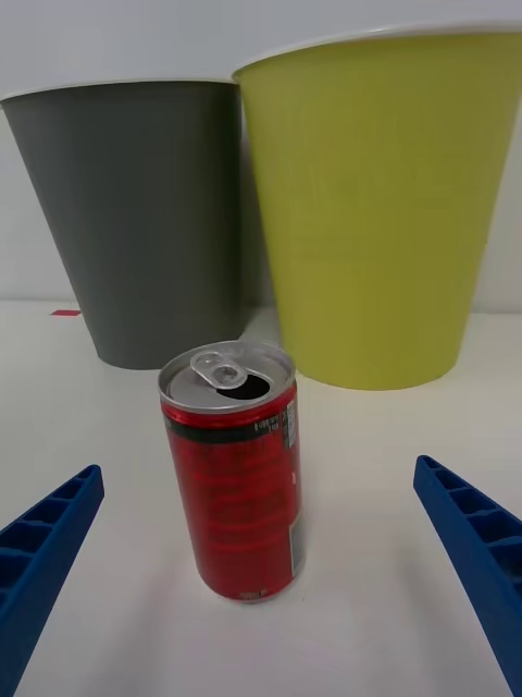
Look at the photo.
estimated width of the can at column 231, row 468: 4.7 centimetres
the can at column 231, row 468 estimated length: 11.1 centimetres
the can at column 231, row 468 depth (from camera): 14.8 centimetres
